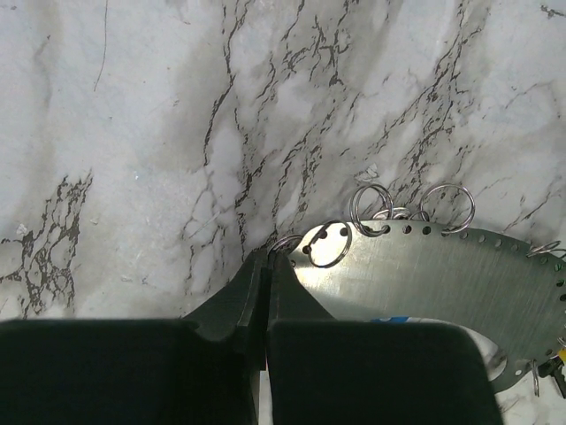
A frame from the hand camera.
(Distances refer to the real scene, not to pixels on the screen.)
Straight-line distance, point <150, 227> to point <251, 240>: 0.044 m.
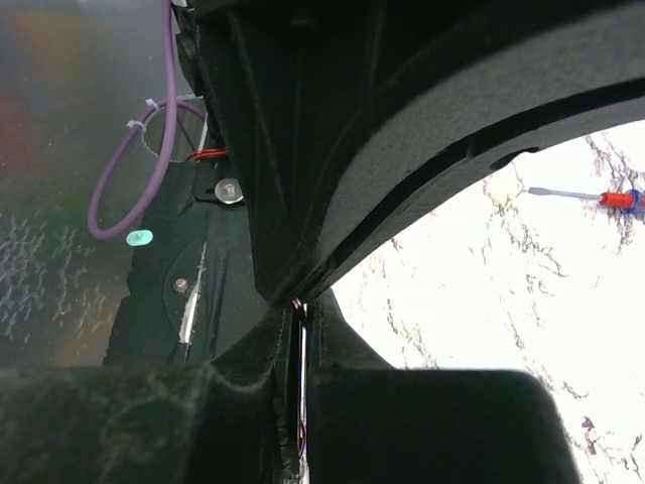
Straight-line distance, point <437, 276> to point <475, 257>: 0.042 m.
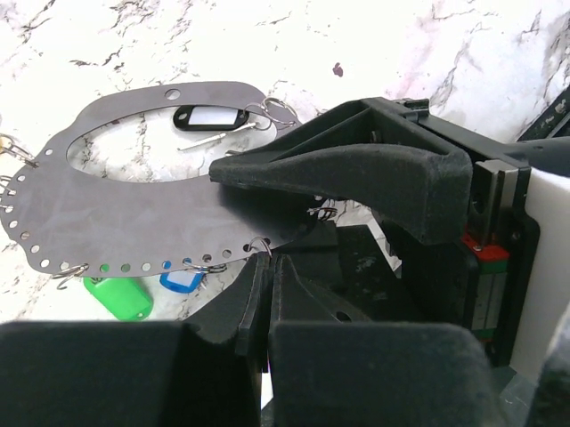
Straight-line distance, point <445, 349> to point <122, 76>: 0.232 m.
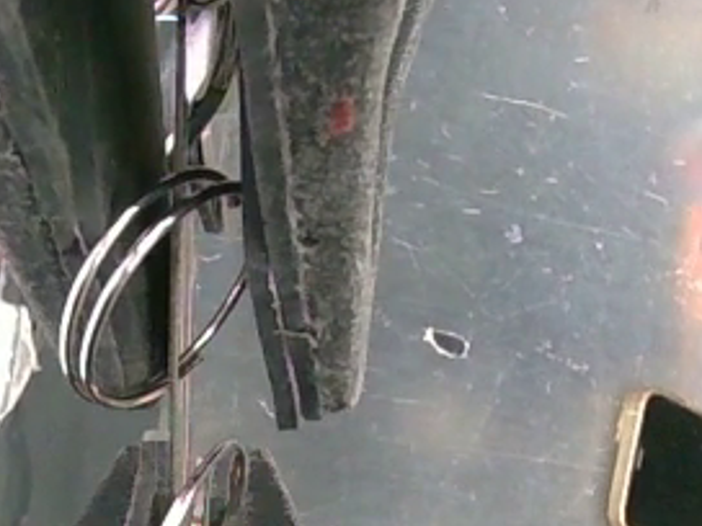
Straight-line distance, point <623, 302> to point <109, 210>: 0.463 m.
